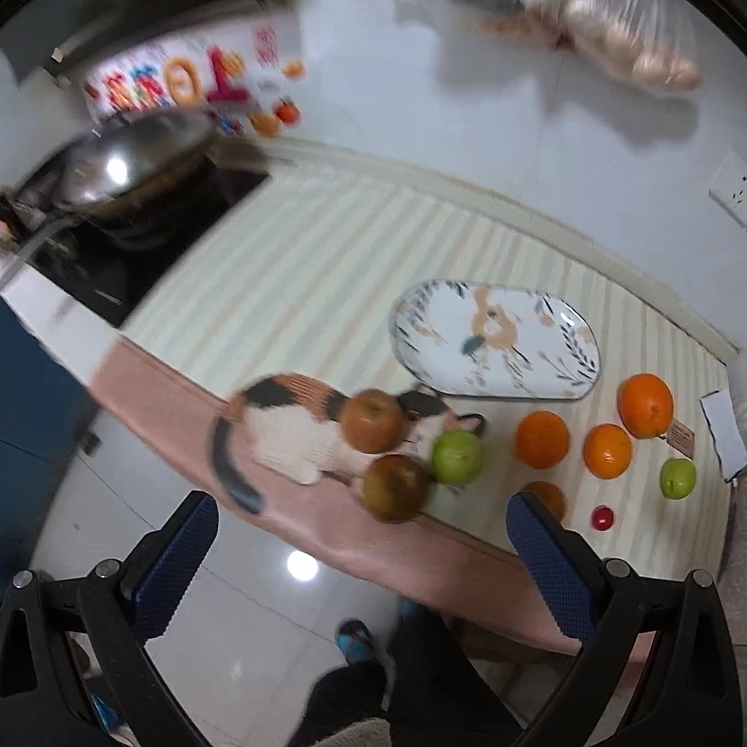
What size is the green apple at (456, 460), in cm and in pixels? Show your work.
True size ≈ 5.8 cm
Edges: (454, 486), (461, 425)
Size in the image = √((461 − 454)² + (486 − 425)²) = 61 px
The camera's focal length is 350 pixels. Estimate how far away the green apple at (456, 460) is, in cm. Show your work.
Depth = focal length × true size / size in the image = 350 × 5.8 / 61 = 33.3 cm
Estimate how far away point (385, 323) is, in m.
0.422
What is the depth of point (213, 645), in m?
0.886
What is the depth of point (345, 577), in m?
1.002
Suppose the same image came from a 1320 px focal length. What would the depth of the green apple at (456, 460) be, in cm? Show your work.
Depth = focal length × true size / size in the image = 1320 × 5.8 / 61 = 125.5 cm
